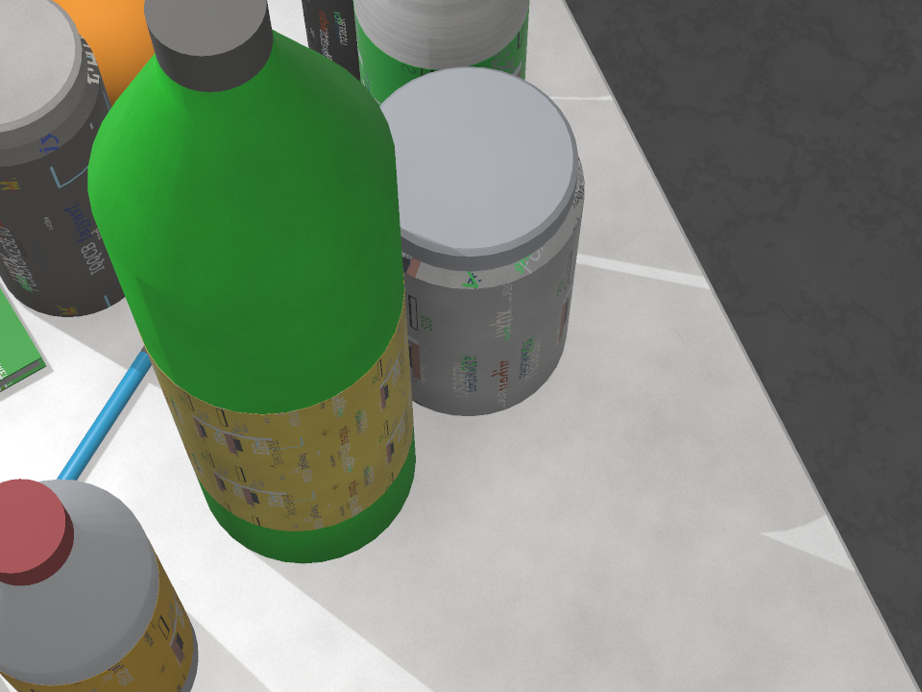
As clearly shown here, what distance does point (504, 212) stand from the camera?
0.596 m

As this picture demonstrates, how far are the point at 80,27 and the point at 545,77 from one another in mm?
206

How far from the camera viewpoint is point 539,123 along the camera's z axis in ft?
2.005

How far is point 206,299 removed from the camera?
0.480 meters

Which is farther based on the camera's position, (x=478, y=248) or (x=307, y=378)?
(x=478, y=248)

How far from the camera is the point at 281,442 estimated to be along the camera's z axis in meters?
0.574

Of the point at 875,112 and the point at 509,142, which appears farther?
the point at 875,112

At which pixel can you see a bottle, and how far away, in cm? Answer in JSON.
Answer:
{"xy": [264, 275], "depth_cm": 47.6}

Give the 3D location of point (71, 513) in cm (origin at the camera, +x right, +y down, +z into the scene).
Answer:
(-12.3, 5.3, 55.4)

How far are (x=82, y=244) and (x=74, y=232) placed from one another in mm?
11

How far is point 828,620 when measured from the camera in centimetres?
68.3

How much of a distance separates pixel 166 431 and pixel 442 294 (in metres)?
0.162

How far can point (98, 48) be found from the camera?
2.364ft

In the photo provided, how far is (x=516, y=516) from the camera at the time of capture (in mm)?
701

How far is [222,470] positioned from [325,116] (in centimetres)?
18.5

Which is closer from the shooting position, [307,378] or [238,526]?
[307,378]

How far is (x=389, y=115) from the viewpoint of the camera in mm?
612

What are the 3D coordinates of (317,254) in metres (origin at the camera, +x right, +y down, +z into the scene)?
(-0.039, -0.025, 0.479)
